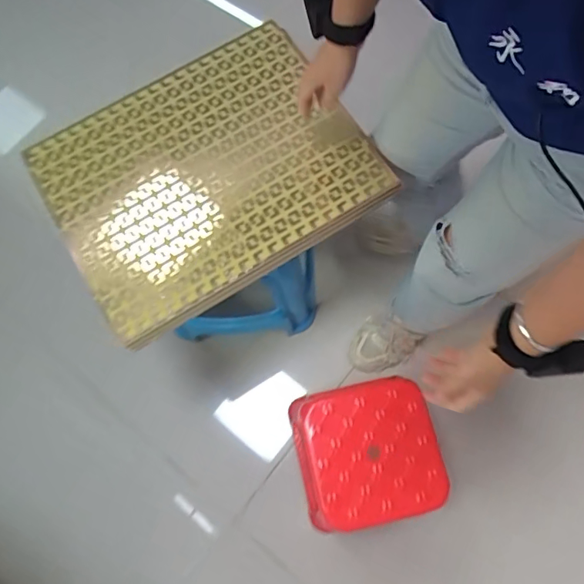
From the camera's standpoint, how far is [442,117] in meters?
0.706

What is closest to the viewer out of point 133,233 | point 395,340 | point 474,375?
point 474,375

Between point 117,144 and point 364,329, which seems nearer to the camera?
point 117,144

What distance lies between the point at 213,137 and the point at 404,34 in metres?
0.332

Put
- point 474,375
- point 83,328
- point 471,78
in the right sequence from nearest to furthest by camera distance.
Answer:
point 474,375 → point 471,78 → point 83,328

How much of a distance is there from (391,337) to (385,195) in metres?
0.407

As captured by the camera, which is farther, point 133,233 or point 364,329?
point 364,329

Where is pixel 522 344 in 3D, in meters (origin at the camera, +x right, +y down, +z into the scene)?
(0.227, 0.052, 0.493)

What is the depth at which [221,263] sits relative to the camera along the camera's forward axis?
0.771 m

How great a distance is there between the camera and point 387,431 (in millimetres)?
913

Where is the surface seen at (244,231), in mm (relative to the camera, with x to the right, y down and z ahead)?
(-74, -95, 785)

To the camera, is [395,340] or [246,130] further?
[395,340]

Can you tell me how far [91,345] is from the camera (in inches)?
74.28

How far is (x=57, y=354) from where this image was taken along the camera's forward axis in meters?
1.775

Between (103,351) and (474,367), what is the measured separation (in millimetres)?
1643

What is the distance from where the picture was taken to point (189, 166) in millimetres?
817

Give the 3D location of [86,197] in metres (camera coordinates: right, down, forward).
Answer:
(-0.328, -0.151, 0.800)

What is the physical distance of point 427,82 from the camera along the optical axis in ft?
2.231

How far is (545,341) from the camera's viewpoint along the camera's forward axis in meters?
0.479

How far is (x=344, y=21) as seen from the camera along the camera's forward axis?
593 millimetres

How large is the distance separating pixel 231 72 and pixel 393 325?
608 millimetres

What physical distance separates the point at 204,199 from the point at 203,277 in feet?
0.443

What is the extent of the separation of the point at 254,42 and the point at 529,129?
575 mm
